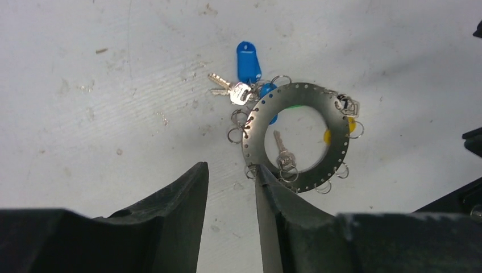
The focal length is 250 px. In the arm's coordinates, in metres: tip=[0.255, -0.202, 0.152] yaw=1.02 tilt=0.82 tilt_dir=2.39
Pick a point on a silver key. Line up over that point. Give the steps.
Silver key: at (285, 159)
Where the gripper would land: (210, 143)
Gap right in the image: about 0.093 m
Gap up in the image: about -0.022 m
Image right, in the arm's axes = (cos(yaw), sin(yaw)) = (cos(1.02), sin(1.02)) = (0.523, 0.852)
Image up, in the arm's axes = (-sin(yaw), cos(yaw)) = (-0.852, 0.523)
Move = gap right * image right + gap up * image up = 0.093 * (0.523, 0.852) + (-0.022) * (-0.852, 0.523) = (0.067, 0.068) m
New position = tip + move = (0.255, -0.202) + (0.067, 0.068) = (0.322, -0.134) m
Distance to move = sqrt(0.067^2 + 0.068^2) = 0.095 m
Lined up to begin with (within 0.02 m)? 0.095 >= 0.02, so no
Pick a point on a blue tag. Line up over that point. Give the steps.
Blue tag: at (248, 63)
Where the gripper would land: (210, 143)
Gap right in the image: about 0.043 m
Gap up in the image: about 0.092 m
Image right, in the arm's axes = (cos(yaw), sin(yaw)) = (cos(1.02), sin(1.02)) = (0.523, 0.852)
Image up, in the arm's axes = (-sin(yaw), cos(yaw)) = (-0.852, 0.523)
Move = gap right * image right + gap up * image up = 0.043 * (0.523, 0.852) + 0.092 * (-0.852, 0.523) = (-0.056, 0.085) m
New position = tip + move = (0.255, -0.202) + (-0.056, 0.085) = (0.199, -0.117) m
Distance to move = sqrt((-0.056)^2 + 0.085^2) = 0.102 m
Lined up to begin with (within 0.02 m)? 0.102 >= 0.02, so no
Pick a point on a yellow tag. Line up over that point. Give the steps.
Yellow tag: at (327, 137)
Where the gripper would land: (210, 143)
Gap right in the image: about 0.150 m
Gap up in the image: about 0.006 m
Image right, in the arm's axes = (cos(yaw), sin(yaw)) = (cos(1.02), sin(1.02)) = (0.523, 0.852)
Image up, in the arm's axes = (-sin(yaw), cos(yaw)) = (-0.852, 0.523)
Move = gap right * image right + gap up * image up = 0.150 * (0.523, 0.852) + 0.006 * (-0.852, 0.523) = (0.073, 0.131) m
New position = tip + move = (0.255, -0.202) + (0.073, 0.131) = (0.328, -0.071) m
Distance to move = sqrt(0.073^2 + 0.131^2) = 0.150 m
Lined up to begin with (within 0.02 m)? 0.150 >= 0.02, so no
